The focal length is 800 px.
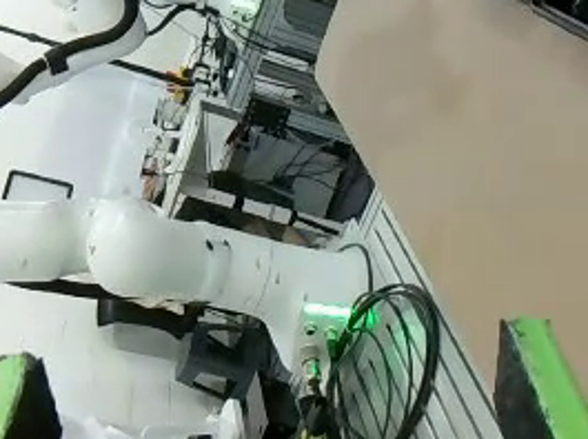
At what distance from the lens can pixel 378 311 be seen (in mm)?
1068

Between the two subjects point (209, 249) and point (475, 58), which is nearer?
point (475, 58)

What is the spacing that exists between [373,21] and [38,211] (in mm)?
504

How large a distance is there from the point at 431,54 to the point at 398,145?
3.76 inches

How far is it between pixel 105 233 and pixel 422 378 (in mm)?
424

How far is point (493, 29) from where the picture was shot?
64.7 cm

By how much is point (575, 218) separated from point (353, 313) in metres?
0.609

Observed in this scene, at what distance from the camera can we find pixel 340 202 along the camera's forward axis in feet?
11.310

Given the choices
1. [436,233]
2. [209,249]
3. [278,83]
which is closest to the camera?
[436,233]

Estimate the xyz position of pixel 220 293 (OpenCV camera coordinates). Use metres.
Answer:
(-0.096, 0.098, 1.053)

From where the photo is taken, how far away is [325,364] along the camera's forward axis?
3.577 ft

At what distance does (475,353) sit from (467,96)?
0.232m

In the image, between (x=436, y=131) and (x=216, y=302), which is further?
(x=216, y=302)

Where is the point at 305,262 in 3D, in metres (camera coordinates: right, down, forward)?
(0.015, 0.060, 1.111)

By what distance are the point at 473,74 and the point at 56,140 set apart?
86.75 inches

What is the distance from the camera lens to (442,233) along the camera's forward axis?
25.56 inches

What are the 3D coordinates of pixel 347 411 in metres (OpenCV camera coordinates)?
(0.072, 0.263, 1.079)

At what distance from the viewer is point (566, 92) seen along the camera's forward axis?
0.518m

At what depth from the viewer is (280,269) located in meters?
1.084

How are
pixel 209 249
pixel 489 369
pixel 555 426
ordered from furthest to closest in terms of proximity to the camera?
pixel 209 249, pixel 489 369, pixel 555 426

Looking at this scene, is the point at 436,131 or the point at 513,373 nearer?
the point at 513,373

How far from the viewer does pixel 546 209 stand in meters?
0.509

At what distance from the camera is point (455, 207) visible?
638mm
